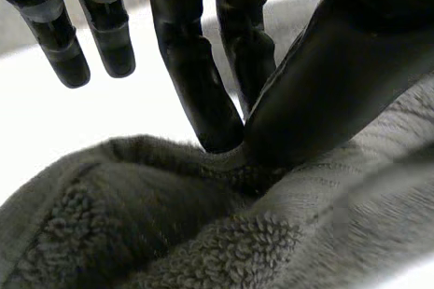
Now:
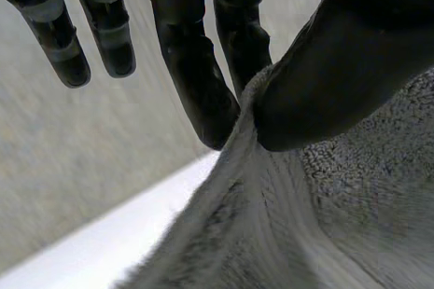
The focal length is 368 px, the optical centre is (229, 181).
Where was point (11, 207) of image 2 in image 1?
out of view
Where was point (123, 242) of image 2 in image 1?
[10, 83]
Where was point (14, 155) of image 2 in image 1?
out of view
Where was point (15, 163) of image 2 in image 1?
out of view
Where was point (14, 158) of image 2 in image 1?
out of view
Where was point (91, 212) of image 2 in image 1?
out of view
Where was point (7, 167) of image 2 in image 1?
out of view
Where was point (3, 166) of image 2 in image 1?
out of view
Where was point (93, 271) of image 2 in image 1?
out of view
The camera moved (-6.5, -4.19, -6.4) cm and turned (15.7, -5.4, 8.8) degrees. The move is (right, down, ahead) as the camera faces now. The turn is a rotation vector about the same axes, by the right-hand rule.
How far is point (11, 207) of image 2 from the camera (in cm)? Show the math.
Match in image 1: out of view, so can't triangulate
Depth by eye ≈ 57.3 cm
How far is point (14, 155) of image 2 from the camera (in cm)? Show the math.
Match in image 1: out of view, so can't triangulate
Depth by eye ≈ 56.4 cm
